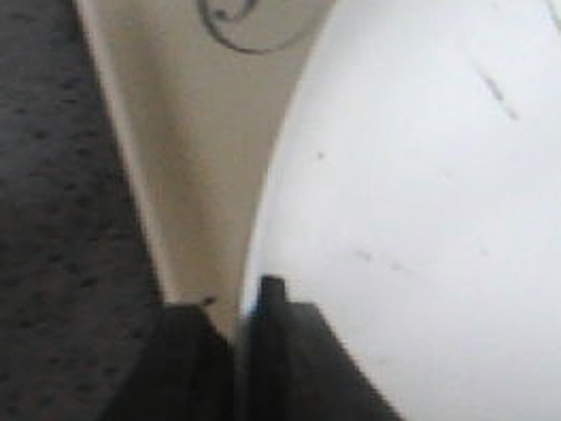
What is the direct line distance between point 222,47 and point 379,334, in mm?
107 millimeters
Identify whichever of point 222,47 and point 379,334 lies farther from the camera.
point 222,47
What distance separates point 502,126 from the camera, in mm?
151 millimeters
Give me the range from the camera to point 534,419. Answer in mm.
155 millimeters
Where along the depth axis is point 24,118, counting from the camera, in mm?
221 millimeters
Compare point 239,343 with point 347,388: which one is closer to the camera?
point 347,388
